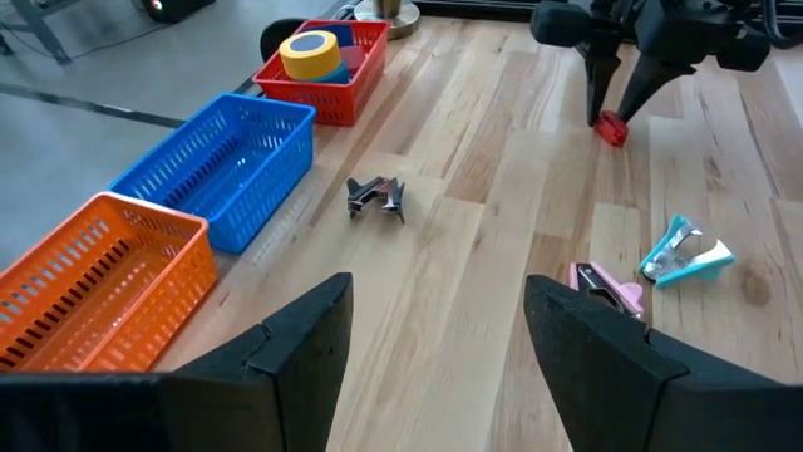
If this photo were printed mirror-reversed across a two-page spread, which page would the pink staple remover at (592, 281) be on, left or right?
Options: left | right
left
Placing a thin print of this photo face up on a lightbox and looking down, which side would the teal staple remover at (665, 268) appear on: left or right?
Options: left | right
right
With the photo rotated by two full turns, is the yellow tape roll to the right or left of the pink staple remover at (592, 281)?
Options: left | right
left
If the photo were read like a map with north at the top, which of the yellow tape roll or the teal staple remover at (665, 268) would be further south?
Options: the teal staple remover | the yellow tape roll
the teal staple remover
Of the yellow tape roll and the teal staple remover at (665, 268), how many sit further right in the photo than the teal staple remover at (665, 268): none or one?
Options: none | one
none
